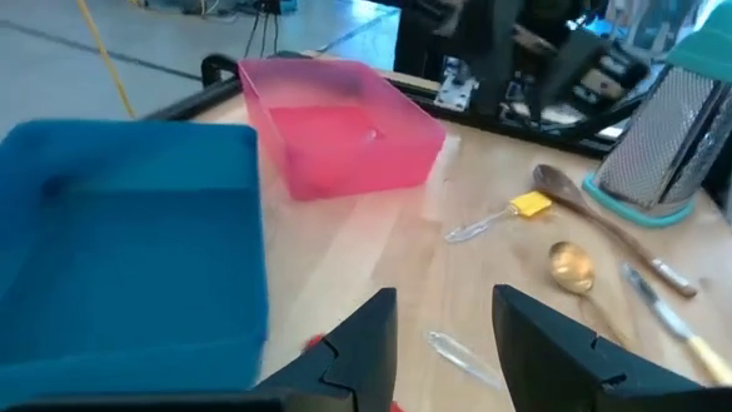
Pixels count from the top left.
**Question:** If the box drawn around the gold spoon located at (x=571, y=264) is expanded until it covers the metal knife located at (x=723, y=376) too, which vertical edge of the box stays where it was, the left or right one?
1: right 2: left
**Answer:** 2

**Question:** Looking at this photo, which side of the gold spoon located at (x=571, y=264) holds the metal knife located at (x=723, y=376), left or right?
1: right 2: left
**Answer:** 1

